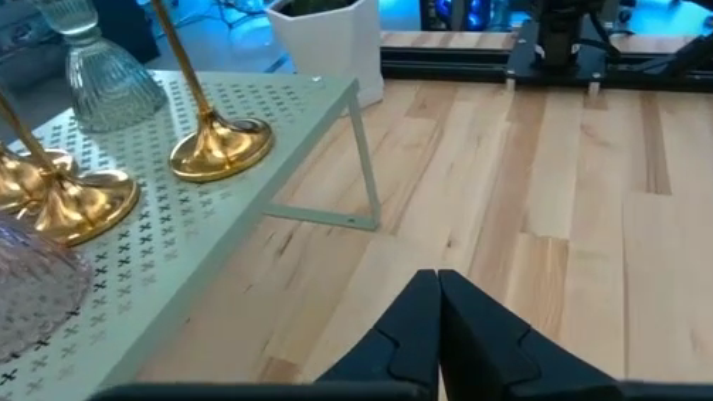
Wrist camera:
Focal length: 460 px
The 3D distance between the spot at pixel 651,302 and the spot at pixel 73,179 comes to 41 centimetres.
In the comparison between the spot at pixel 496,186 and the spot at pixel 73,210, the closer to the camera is the spot at pixel 73,210.
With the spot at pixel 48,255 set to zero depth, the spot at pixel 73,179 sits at 6 centimetres.
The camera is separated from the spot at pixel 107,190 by 28 centimetres.
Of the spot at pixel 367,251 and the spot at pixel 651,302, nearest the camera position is the spot at pixel 651,302.
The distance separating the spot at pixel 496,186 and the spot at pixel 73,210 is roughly 38 centimetres.
